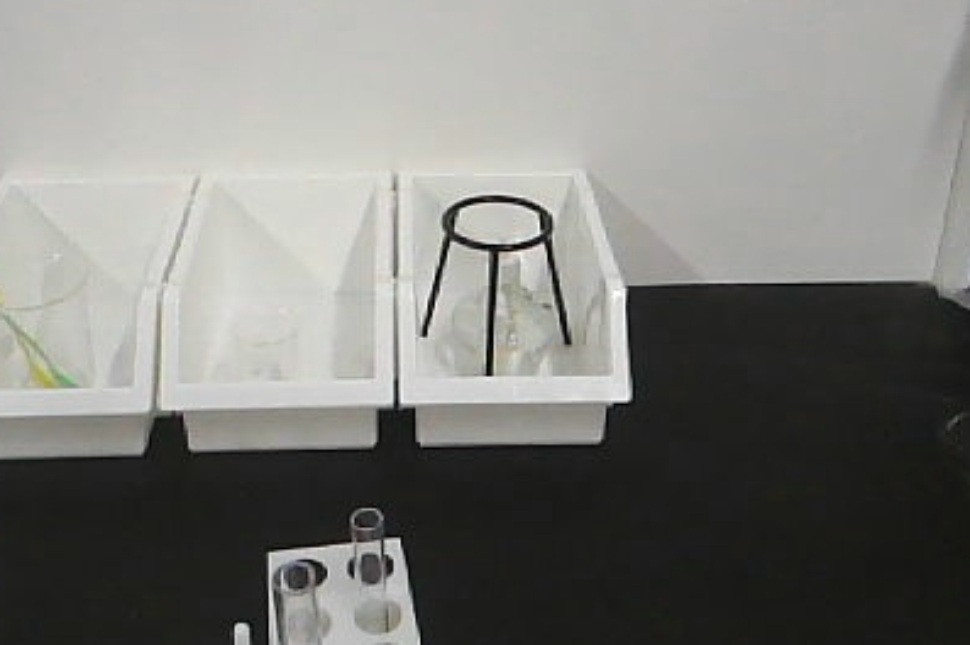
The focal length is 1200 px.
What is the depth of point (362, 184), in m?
0.974
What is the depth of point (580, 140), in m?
0.973
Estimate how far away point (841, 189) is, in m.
1.006
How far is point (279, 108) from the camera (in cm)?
95.6
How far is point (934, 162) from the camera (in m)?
1.004
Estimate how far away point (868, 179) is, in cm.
100.6
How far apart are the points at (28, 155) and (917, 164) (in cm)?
73.0
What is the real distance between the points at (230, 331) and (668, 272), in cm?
37.0
